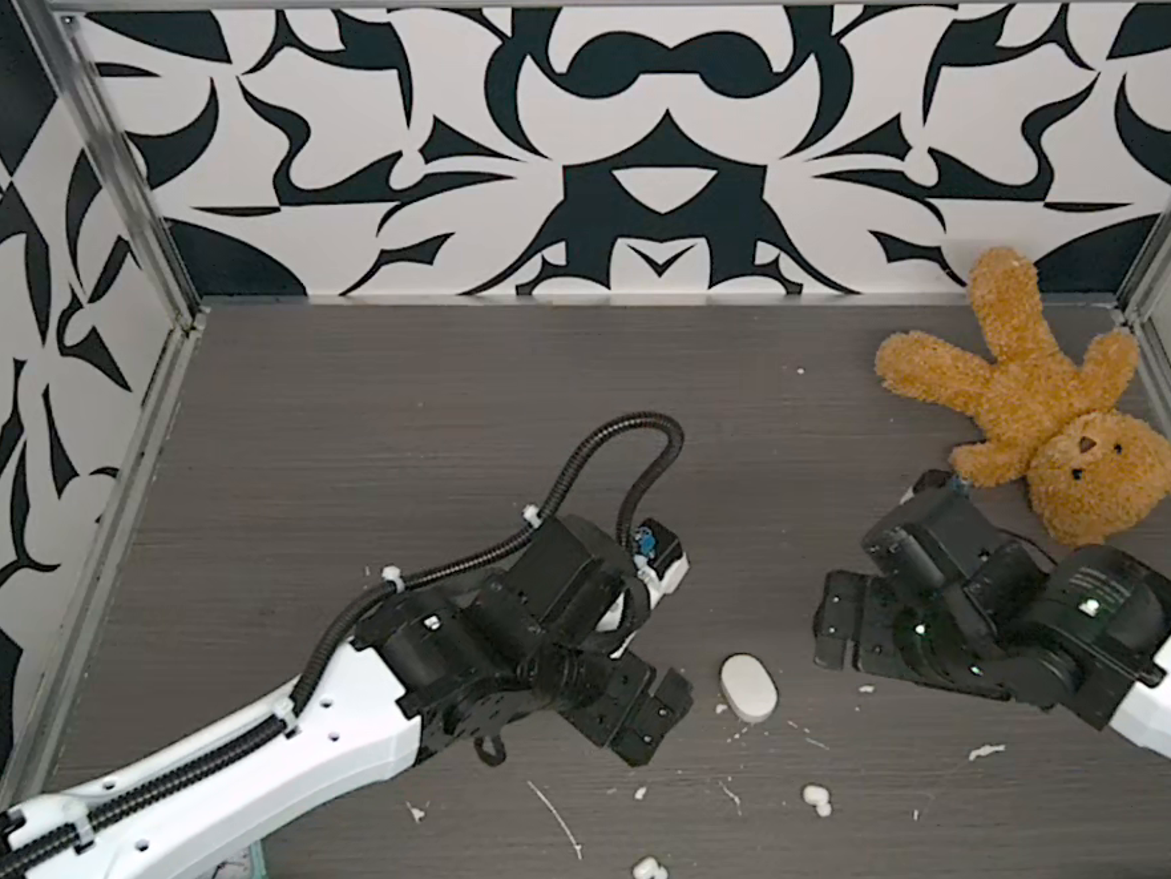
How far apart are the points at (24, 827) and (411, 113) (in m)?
0.83
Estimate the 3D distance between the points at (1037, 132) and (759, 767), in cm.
74.6
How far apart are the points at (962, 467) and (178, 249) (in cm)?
94.3
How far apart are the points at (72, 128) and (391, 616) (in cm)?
78.2
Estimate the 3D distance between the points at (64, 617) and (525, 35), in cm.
75.8
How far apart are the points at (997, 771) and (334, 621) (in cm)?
63.0
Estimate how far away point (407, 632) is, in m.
0.55
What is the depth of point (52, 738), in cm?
91.6
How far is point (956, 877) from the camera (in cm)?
82.8
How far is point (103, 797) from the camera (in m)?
0.44
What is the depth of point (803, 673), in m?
0.94
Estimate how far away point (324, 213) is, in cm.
118.6
